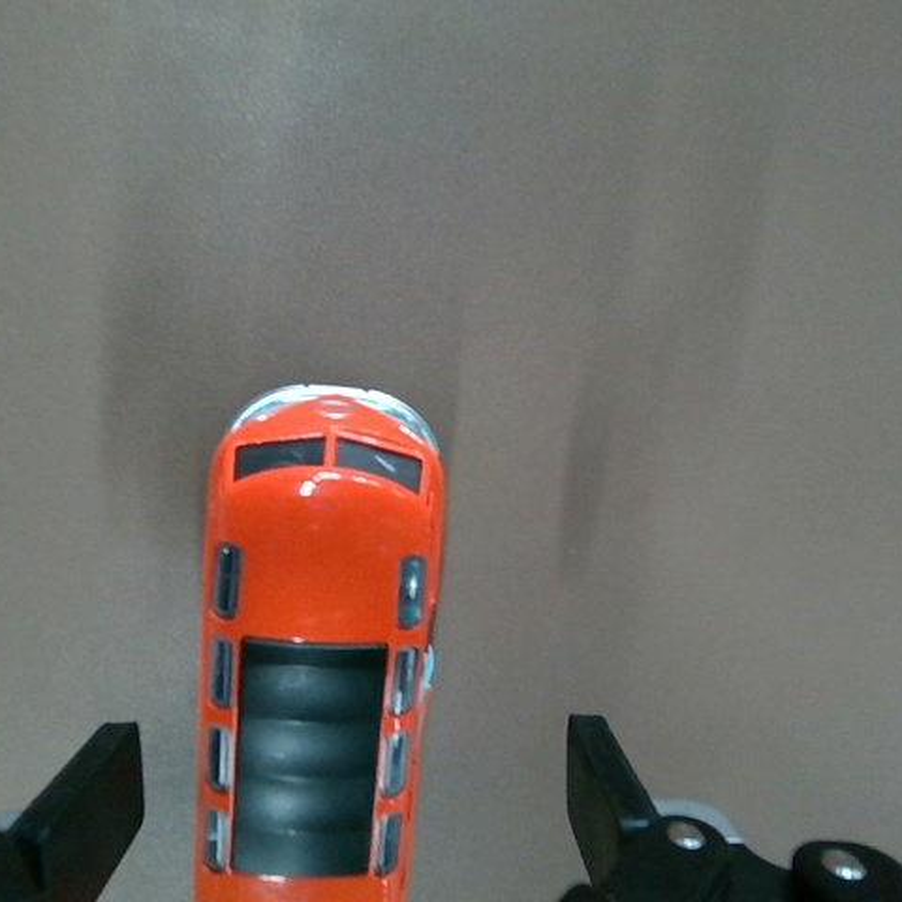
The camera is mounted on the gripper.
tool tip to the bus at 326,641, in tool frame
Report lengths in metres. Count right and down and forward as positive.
-0.004, -0.032, -0.029
